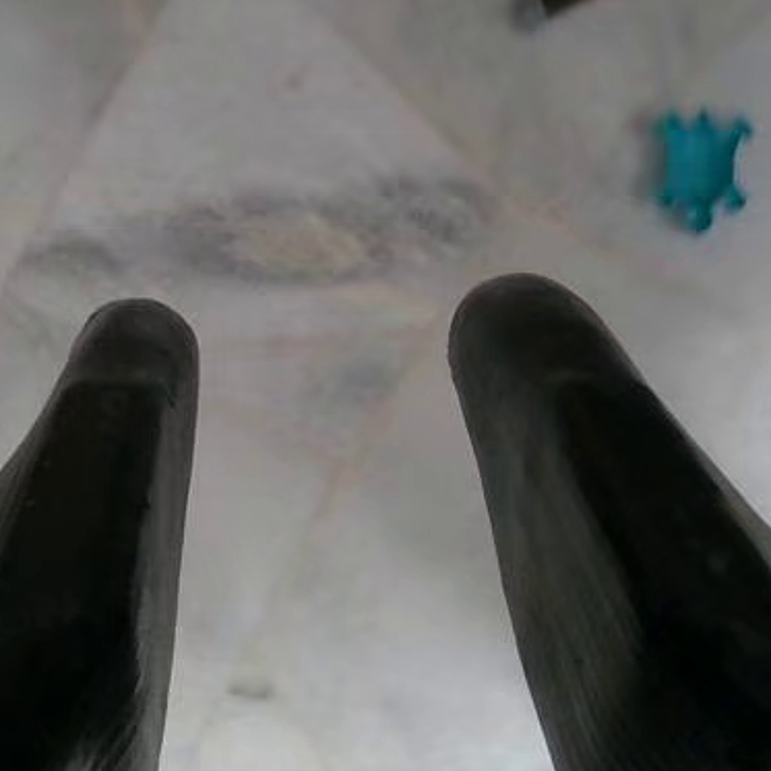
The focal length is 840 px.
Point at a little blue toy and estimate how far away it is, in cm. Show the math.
Pixel: (705, 141)
Edges: (705, 110), (705, 230)
Size in the image = 230 - 110 = 120 px
Actual size ~ 9.0 cm
Depth = focal length * actual size / size in the image = 840 * 9.0 / 120 = 63.0 cm
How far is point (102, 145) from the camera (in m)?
0.691
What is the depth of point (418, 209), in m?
0.649
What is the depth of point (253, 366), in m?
0.650
